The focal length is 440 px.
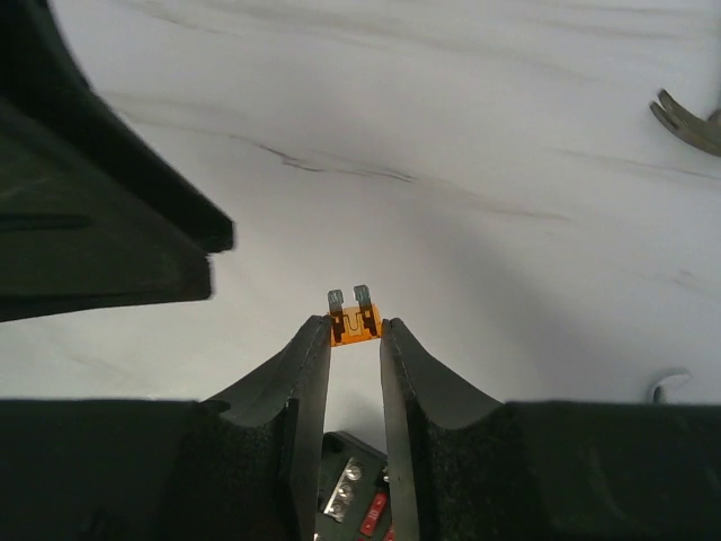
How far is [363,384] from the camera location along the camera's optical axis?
0.26 metres

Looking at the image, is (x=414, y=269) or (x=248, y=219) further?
(x=248, y=219)

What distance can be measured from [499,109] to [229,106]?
200 millimetres

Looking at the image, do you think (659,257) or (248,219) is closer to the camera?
(659,257)

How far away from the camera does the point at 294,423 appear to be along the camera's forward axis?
61 millimetres

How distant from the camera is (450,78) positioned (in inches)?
12.54

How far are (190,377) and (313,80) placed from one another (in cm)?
23.0

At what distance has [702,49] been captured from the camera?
0.976 feet

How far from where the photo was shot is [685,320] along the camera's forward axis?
9.80 inches

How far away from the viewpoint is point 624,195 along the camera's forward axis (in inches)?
10.85

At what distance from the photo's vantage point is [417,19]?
13.34 inches

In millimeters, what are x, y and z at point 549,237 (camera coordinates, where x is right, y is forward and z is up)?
(115, 274, 23)

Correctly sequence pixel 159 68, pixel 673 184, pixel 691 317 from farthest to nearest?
pixel 159 68 → pixel 673 184 → pixel 691 317

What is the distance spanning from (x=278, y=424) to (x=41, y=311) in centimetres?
8.9

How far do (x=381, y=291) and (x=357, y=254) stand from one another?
29 millimetres

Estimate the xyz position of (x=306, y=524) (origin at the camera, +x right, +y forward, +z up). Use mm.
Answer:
(-10, 76, -44)

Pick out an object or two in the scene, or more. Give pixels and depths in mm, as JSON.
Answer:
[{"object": "tiny orange blade fuse", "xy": [355, 325], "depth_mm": 146}]

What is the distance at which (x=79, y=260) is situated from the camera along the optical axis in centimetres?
11.2
